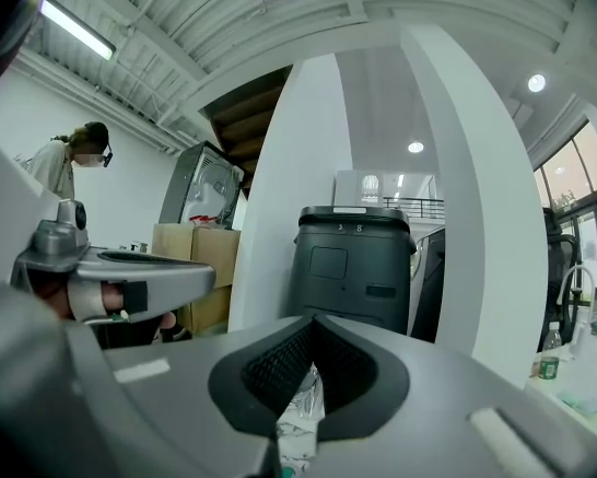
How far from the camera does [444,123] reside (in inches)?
14.44

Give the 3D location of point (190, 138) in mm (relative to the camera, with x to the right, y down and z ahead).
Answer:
(-1671, -1512, 2102)

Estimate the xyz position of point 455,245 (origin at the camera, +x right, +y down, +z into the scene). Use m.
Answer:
(0.458, 0.021, 0.367)

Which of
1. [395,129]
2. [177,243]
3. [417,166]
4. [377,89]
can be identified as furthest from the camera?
[417,166]

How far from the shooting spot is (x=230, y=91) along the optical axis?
1.366m

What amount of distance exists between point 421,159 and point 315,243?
5.619 m

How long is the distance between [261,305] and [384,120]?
5125mm

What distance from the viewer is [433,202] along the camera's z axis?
13.385 ft

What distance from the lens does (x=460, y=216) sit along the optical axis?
33.5 cm

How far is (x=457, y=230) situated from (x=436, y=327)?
53.2cm

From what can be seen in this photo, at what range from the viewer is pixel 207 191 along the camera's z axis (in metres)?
1.391

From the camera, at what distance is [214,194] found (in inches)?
57.77

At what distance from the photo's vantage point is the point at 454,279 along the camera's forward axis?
0.354m

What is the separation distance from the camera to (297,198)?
1.100 metres

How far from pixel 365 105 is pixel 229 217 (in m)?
4.388

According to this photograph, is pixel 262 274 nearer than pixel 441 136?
No

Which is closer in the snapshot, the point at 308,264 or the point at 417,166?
the point at 308,264

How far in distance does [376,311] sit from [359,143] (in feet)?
17.311

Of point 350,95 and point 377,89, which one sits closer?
point 377,89

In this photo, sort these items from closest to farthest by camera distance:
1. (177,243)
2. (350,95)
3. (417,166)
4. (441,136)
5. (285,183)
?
(441,136), (177,243), (285,183), (350,95), (417,166)

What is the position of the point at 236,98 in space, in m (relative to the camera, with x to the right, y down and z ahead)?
(-0.725, -1.551, 1.492)

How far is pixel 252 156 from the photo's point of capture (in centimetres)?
211.7

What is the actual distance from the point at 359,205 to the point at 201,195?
1512 mm
